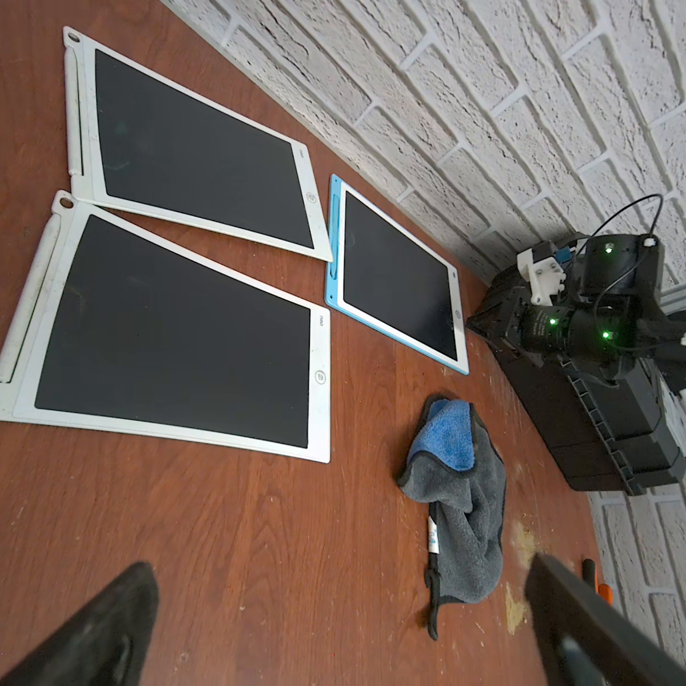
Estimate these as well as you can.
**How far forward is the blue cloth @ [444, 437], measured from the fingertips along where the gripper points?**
29.4 centimeters.

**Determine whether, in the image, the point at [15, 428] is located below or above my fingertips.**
Above.

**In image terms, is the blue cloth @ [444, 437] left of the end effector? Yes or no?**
No.

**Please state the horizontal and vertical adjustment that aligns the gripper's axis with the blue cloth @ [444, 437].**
Right 11.3 centimeters, then down 19.3 centimeters.

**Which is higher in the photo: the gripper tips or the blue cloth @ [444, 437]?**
The blue cloth @ [444, 437].

